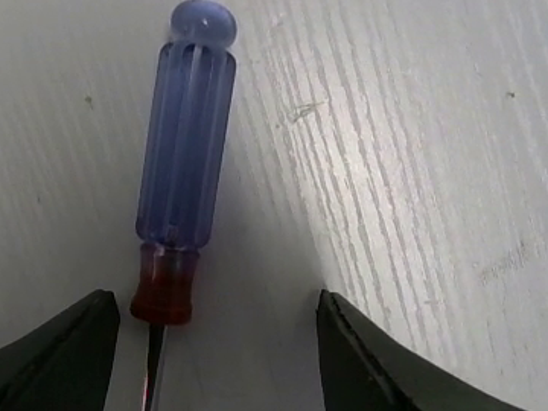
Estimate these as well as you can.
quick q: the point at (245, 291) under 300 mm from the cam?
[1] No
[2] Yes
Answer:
2
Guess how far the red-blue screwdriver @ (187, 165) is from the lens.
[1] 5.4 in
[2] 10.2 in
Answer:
1
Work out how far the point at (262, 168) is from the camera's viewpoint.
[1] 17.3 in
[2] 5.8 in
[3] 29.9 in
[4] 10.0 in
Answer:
2
